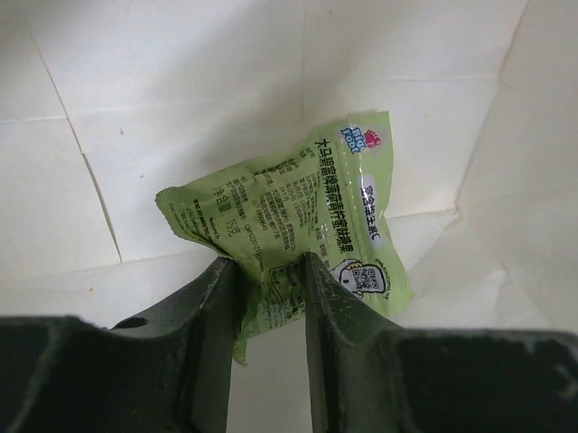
> Give the pixel coordinates of a green snack packet.
302,194
> please estimate depth for pixel 292,380
Report lengths in centimetres.
17.0 cm.
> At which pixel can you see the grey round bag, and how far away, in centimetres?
Not visible.
> Please compute the straight-line distance between pixel 369,150 and pixel 337,223. Report lengths in centimetres.
3.5 cm.
